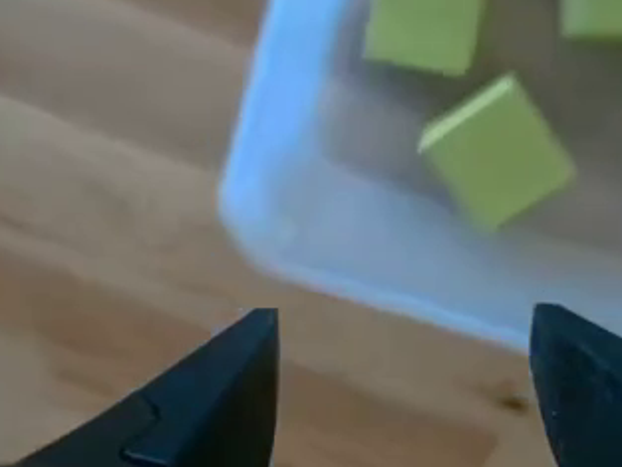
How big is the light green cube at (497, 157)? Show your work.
Actual span ≈ 3.4 cm
Edge pixels: (462, 106), (531, 206)
Apparent span = √((531 - 462)² + (206 - 106)²) = 121 px
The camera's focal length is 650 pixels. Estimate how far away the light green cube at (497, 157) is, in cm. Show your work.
Distance = focal length × actual span / apparent span = 650 × 3.4 / 121 = 18.3 cm
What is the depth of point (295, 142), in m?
0.213
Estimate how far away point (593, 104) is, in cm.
19.8
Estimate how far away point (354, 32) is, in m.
0.199
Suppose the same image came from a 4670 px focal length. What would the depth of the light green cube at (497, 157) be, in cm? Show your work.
Distance = focal length × actual span / apparent span = 4670 × 3.4 / 121 = 131.2 cm
